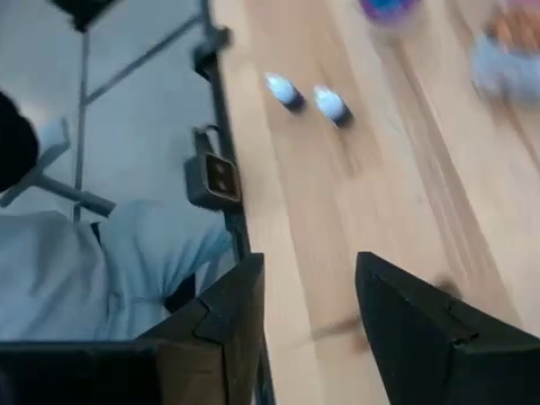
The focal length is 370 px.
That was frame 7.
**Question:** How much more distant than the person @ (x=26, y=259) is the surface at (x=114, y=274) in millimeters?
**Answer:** ~137 mm

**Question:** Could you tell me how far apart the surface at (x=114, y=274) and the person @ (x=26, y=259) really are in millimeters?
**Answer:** ~170 mm

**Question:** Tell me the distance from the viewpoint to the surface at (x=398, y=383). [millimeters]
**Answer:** ~78 mm

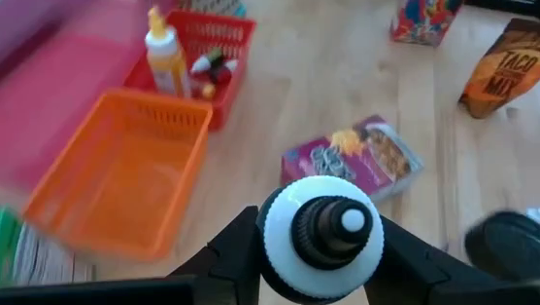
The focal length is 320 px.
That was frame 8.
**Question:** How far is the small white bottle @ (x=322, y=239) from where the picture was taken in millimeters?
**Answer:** ~65 mm

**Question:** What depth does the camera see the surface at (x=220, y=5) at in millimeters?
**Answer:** ~452 mm

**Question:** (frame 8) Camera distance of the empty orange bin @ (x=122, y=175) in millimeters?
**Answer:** ~324 mm

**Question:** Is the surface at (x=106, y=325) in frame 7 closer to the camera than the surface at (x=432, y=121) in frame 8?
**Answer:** No

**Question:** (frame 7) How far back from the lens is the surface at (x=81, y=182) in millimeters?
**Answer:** ~2015 mm

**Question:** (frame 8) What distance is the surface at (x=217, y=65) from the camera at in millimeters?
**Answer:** ~416 mm

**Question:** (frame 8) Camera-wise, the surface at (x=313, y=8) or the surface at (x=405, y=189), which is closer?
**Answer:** The surface at (x=405, y=189)

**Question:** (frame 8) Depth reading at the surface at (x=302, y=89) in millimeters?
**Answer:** ~409 mm

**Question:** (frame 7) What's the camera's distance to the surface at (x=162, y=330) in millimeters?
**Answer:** ~62 mm

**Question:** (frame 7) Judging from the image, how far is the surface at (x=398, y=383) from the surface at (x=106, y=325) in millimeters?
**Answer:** ~712 mm

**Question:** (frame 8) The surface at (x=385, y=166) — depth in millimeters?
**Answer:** ~289 mm

